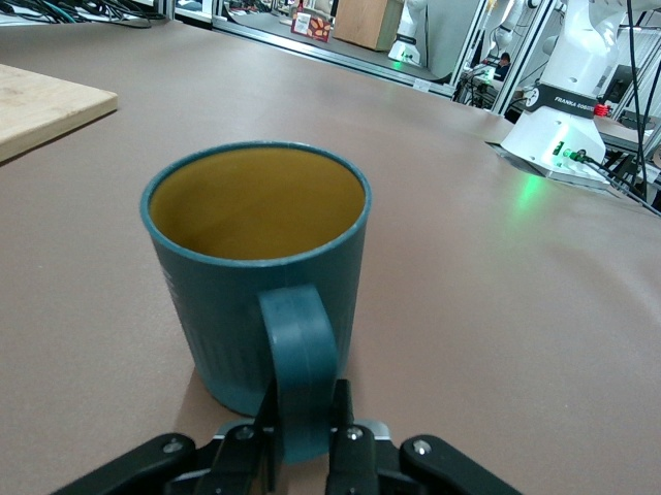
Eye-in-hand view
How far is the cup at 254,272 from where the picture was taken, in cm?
around 12.2 centimeters
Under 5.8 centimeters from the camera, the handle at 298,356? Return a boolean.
false
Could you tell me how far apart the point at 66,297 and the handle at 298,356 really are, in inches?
around 6.3 inches
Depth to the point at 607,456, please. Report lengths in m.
around 0.210 meters
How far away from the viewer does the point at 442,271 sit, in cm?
around 33.8 centimeters
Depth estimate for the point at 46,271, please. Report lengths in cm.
around 22.1 centimeters
